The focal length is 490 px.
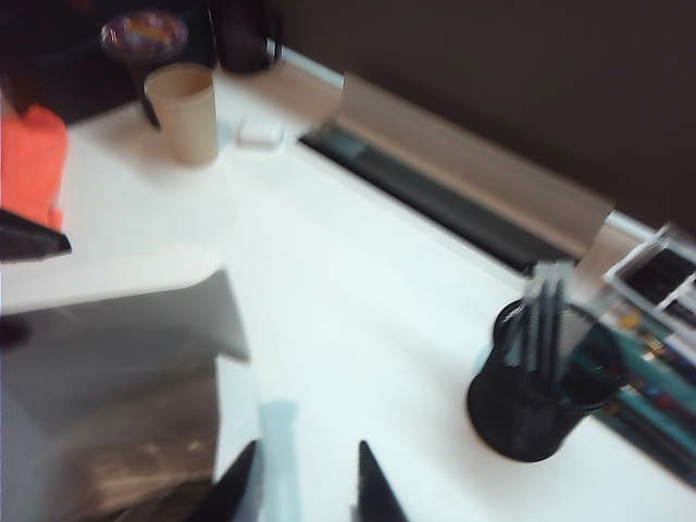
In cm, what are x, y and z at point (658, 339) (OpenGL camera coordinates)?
(24.8, -6.6, -40.5)

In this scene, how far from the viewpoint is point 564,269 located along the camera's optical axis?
0.354 meters

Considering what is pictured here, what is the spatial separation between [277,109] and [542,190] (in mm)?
369

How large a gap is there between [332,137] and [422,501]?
452 mm

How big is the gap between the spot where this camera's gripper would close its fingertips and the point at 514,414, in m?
0.309

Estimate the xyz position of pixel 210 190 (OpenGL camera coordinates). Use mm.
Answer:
(-167, 80, -575)

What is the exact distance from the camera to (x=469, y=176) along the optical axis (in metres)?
0.597

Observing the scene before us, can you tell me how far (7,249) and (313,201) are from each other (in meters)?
0.380

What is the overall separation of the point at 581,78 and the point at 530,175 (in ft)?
0.354

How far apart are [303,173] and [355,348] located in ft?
0.824

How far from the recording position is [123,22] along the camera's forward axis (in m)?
0.579

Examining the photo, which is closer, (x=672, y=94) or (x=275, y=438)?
(x=275, y=438)

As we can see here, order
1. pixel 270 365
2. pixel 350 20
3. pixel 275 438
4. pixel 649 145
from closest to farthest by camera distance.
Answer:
1. pixel 275 438
2. pixel 270 365
3. pixel 649 145
4. pixel 350 20

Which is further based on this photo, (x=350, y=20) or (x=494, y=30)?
(x=350, y=20)

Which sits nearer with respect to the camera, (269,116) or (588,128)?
(588,128)

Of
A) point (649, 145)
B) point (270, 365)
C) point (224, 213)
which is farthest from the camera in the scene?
point (224, 213)

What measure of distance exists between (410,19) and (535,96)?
172 mm

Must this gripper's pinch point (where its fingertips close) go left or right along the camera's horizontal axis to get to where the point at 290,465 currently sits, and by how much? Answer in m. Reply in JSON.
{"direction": "left", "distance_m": 0.039}

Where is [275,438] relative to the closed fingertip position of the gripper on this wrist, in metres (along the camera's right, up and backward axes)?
(-0.053, -0.103, -0.292)

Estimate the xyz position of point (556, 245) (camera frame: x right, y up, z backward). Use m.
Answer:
(0.220, 0.015, -0.541)

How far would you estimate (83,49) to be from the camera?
1.954 ft

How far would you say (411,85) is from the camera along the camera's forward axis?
0.629 meters

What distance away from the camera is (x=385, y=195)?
583 millimetres

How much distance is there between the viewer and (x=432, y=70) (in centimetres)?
59.5

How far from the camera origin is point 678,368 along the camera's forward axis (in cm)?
39.2

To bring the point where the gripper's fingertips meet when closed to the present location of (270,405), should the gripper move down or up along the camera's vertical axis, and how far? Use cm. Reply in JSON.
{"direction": "down", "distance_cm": 8.2}

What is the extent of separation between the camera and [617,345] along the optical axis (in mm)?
353
